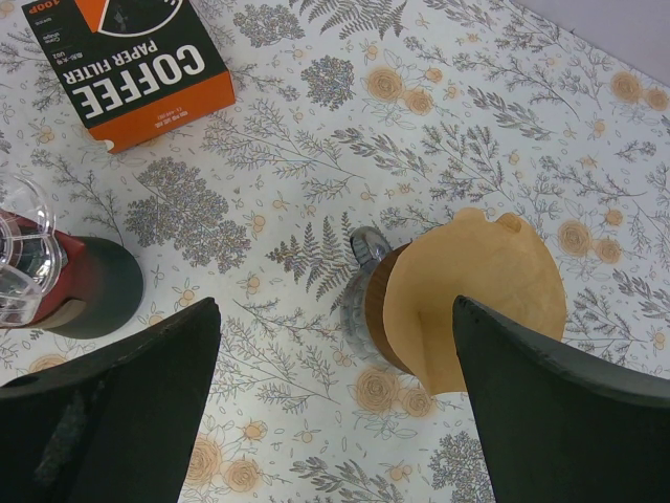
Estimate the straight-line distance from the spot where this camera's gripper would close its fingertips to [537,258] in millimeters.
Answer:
143

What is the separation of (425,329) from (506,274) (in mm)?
55

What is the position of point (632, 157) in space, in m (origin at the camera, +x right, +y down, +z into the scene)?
(0.336, -0.112, 0.464)

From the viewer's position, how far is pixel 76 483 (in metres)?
0.07

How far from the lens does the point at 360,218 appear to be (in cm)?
41.3

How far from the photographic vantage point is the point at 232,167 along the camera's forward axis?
0.41 metres

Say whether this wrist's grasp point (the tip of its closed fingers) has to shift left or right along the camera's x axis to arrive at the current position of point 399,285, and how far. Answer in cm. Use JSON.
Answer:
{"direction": "right", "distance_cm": 3.5}

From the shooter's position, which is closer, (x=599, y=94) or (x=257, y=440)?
(x=257, y=440)

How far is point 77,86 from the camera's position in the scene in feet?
1.11

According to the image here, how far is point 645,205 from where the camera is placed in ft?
1.50

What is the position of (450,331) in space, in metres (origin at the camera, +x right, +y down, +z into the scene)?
(0.061, 0.041, 0.224)

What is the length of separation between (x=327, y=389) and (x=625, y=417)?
341 millimetres

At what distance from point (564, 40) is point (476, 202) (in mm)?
239

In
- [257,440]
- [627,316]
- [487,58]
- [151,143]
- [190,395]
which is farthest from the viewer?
[487,58]

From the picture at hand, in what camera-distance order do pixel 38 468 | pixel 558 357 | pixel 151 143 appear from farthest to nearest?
pixel 151 143, pixel 558 357, pixel 38 468

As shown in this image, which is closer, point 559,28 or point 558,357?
point 558,357

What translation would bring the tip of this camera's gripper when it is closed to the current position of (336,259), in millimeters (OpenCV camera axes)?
(-1, -16, 254)

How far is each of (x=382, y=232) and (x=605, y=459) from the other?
1.166 feet

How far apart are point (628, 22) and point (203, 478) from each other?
0.64 m

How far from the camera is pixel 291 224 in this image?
40.3 cm

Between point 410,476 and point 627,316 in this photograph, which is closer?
point 410,476

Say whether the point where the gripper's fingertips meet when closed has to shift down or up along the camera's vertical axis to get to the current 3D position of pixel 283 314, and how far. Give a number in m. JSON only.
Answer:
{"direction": "down", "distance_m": 0.036}

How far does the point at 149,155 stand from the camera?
398 mm

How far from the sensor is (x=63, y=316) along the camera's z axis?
28.1 centimetres

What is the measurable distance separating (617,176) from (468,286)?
0.35 meters

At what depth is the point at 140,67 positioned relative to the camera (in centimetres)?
35.0

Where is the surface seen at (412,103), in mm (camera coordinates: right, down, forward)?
(80, -165, 442)
